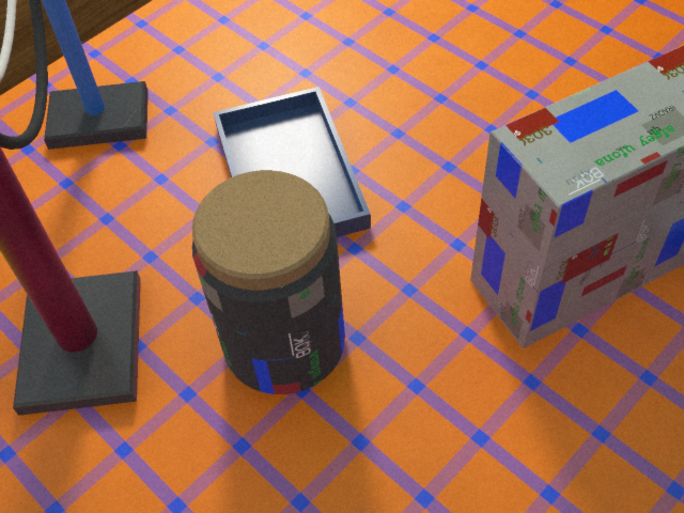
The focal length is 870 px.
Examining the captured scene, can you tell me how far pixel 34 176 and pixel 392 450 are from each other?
36.9 centimetres

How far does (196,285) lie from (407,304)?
0.154 m

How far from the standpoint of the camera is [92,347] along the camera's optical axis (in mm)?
589

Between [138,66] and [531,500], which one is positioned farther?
[138,66]

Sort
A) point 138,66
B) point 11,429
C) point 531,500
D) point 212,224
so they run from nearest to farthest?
point 212,224 < point 531,500 < point 11,429 < point 138,66

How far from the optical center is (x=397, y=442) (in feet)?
1.823

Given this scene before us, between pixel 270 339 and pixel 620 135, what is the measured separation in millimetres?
233

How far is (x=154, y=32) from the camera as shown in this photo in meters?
0.799

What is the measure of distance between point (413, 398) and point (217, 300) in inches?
6.15

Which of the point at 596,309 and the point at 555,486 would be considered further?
the point at 596,309

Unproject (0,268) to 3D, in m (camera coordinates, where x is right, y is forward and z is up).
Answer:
(-0.255, 0.650, -0.009)

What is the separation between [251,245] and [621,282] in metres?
0.265

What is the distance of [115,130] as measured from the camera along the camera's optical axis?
2.326 ft

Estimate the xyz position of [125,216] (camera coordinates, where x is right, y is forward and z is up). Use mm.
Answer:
(-168, 674, 31)

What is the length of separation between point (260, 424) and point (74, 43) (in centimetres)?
32.4

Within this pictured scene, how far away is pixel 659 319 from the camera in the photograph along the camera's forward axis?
59.9 cm

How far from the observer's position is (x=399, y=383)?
58.0 cm

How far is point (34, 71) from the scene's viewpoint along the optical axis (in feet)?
3.353

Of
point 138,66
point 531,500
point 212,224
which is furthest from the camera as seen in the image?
point 138,66

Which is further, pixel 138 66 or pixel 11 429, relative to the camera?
pixel 138 66

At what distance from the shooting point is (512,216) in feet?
1.705

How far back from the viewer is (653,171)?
1.607 ft

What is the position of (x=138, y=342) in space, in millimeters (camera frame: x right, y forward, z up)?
(-142, 604, -60)
